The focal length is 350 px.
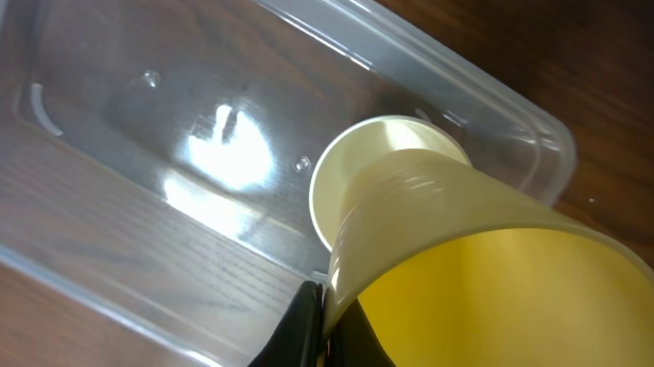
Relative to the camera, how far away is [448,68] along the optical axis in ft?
0.729

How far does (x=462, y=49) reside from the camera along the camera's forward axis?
219mm

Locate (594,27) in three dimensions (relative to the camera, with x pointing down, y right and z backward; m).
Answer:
(-0.095, 0.163, -0.210)

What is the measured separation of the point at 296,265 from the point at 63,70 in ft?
0.725

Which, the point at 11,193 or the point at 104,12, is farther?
the point at 11,193

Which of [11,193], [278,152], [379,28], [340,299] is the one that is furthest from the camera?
[11,193]

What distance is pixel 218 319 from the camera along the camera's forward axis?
0.943 ft

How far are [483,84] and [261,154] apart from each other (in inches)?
6.14

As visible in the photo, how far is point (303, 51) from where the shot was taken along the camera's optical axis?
0.225 m

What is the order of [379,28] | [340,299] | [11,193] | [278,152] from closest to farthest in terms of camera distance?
[340,299] → [379,28] → [278,152] → [11,193]

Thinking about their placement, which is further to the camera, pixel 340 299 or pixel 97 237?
pixel 97 237

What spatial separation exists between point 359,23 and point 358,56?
20 millimetres

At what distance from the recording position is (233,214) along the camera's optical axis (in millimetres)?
260

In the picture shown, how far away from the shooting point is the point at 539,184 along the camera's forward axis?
0.238 metres

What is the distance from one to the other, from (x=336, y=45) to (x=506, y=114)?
0.397ft

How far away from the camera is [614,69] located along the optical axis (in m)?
0.216

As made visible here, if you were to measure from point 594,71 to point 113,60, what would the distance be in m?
0.318

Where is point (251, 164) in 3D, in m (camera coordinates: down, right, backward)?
(-0.013, -0.055, -0.249)

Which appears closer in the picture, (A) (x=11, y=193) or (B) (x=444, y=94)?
(B) (x=444, y=94)

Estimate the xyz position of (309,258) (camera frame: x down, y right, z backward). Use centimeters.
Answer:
(5.8, -1.3, -26.5)

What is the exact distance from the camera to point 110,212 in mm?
268

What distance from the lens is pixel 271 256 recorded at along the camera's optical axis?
0.267 meters

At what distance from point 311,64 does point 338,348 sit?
0.197m
